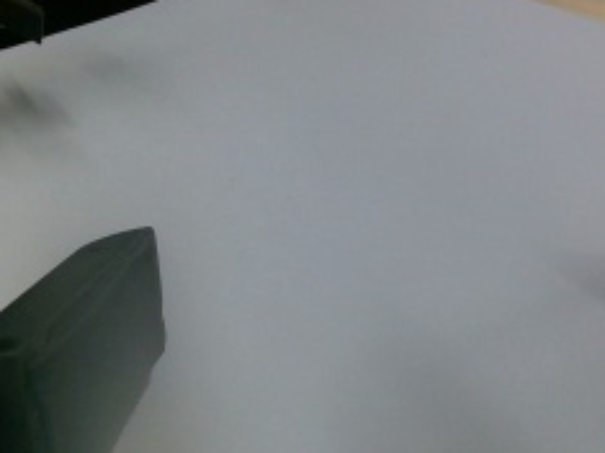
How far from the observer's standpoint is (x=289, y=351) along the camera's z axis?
0.722 ft

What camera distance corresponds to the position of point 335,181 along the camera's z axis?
0.967ft

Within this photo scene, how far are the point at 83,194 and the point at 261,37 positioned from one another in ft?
0.674

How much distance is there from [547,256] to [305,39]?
0.276 meters

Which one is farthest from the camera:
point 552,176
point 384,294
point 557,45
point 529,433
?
point 557,45

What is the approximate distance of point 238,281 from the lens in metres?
0.254

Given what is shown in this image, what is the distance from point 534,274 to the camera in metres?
0.225

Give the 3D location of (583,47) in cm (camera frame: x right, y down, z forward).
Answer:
(18.8, -12.0, 35.6)

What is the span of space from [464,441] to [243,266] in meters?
0.125

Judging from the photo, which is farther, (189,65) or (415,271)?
(189,65)

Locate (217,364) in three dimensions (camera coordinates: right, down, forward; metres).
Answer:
(-0.033, 0.054, 0.223)

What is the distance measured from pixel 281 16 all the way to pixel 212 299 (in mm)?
312

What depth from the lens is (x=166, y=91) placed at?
1.333 ft

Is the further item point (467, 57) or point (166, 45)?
point (166, 45)

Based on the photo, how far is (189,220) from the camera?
11.51 inches

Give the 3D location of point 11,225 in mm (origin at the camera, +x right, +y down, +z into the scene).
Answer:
(-158, -1, 318)

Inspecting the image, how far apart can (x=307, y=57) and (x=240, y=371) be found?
26.4 cm

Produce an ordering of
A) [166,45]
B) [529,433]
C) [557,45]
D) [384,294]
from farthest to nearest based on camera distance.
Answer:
1. [166,45]
2. [557,45]
3. [384,294]
4. [529,433]

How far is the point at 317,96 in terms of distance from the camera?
0.364 meters

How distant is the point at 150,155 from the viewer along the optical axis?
345 mm

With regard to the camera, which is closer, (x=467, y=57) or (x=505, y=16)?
(x=467, y=57)

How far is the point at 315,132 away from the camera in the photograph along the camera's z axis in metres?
0.334
